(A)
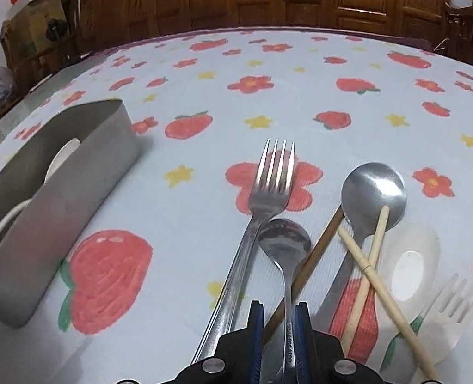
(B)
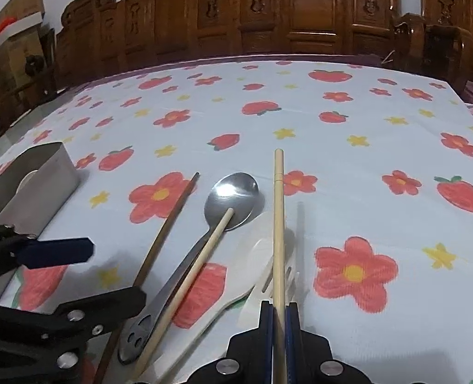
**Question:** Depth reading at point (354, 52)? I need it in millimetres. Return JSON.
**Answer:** {"value_mm": 1014}

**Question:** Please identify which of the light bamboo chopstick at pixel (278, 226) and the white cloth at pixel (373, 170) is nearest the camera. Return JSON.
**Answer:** {"value": "light bamboo chopstick"}

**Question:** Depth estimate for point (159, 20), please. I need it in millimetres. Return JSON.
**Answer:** {"value_mm": 1282}

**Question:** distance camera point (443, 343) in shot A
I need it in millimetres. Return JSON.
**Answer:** {"value_mm": 99}

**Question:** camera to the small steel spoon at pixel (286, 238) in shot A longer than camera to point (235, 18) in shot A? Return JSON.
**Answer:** {"value": false}

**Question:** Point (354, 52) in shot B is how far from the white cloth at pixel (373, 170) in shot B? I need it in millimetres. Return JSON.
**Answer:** {"value_mm": 1023}

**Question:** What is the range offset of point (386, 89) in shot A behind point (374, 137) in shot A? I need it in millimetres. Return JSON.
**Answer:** {"value_mm": 72}

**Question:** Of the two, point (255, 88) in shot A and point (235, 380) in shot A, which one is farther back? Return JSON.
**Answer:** {"value": "point (255, 88) in shot A"}

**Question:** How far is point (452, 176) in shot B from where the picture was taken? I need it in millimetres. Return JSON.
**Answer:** {"value_mm": 221}

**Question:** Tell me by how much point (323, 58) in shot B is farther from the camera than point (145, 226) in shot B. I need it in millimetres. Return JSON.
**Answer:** {"value_mm": 771}

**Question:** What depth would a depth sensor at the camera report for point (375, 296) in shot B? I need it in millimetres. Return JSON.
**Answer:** {"value_mm": 147}

